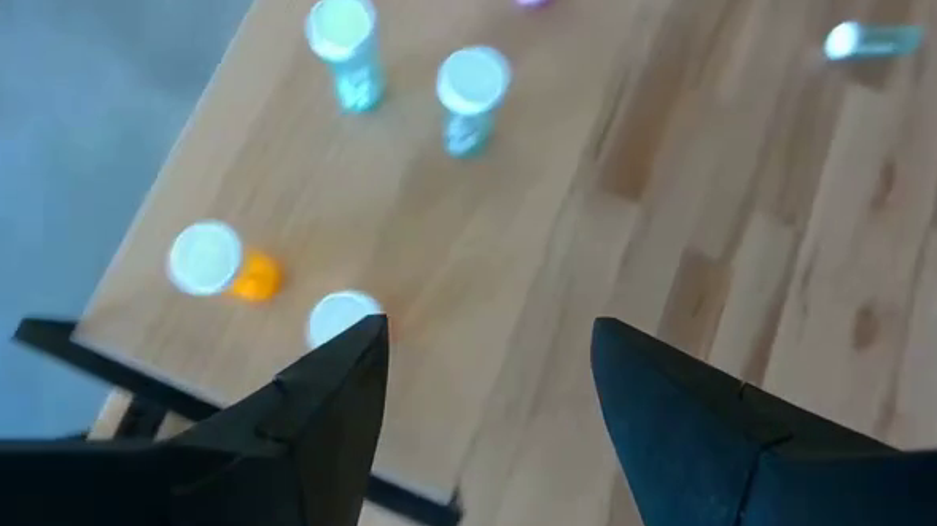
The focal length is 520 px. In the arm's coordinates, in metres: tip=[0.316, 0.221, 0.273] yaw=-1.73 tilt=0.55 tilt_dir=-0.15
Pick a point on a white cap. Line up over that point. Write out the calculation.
White cap: at (473, 78)
Where the gripper would land: (477, 352)
Error right in the picture ≈ -0.002 m
Error up in the picture ≈ 0.108 m
Picture right, in the arm's axes = (cos(yaw), sin(yaw)) = (cos(-1.73), sin(-1.73)) = (-0.159, -0.987)
Picture up, in the arm's axes = (-sin(yaw), cos(yaw)) = (0.987, -0.159)
Move = error right * picture right + error up * picture up = -0.002 * (-0.159, -0.987) + 0.108 * (0.987, -0.159) = (0.107, -0.015) m
New position = tip + move = (0.316, 0.221) + (0.107, -0.015) = (0.423, 0.206) m
Length of the move = sqrt(0.107^2 + (-0.015)^2) = 0.108 m
Lined up before moving (within 0.02 m)? 0.108 >= 0.02, so no
